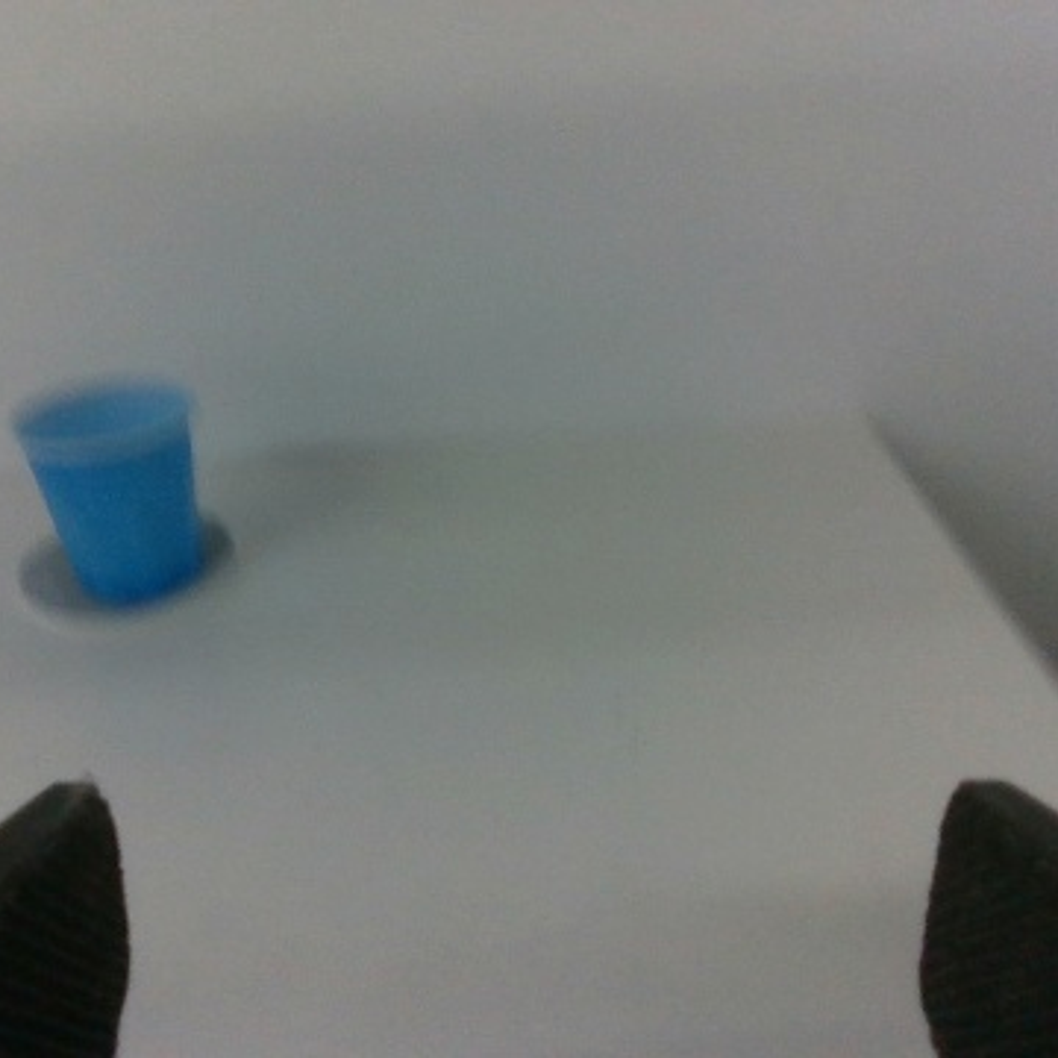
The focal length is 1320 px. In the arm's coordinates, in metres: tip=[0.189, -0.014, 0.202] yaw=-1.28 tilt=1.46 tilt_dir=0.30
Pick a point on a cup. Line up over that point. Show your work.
Cup: pixel (113, 489)
Where the gripper would land: below the image
Gap right in the image ≈ -0.150 m
Gap up in the image ≈ 0.370 m
Image right, in the arm's axes = (cos(yaw), sin(yaw)) = (cos(-1.28), sin(-1.28)) = (0.287, -0.958)
Image up, in the arm's axes = (-sin(yaw), cos(yaw)) = (0.958, 0.287)
Move = gap right * image right + gap up * image up = -0.150 * (0.287, -0.958) + 0.370 * (0.958, 0.287) = (0.311, 0.250) m
Goal = tip + move = (0.189, -0.014) + (0.311, 0.250) = (0.500, 0.236) m
Distance to move = sqrt(0.311^2 + 0.250^2) = 0.399 m
Already lined up (within 0.02 m)? 0.399 >= 0.02, so no
